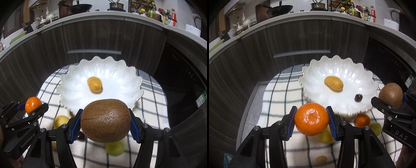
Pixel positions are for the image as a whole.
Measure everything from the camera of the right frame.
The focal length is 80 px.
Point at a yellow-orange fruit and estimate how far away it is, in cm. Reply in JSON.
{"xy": [333, 83], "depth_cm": 26.7}
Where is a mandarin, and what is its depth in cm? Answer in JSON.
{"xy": [311, 119], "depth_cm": 8.6}
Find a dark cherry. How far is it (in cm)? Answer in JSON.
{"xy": [358, 97], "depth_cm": 23.3}
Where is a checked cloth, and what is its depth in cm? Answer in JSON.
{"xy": [281, 93], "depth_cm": 29.7}
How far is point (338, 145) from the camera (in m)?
0.161
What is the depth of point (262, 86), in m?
1.037
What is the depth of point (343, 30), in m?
0.565
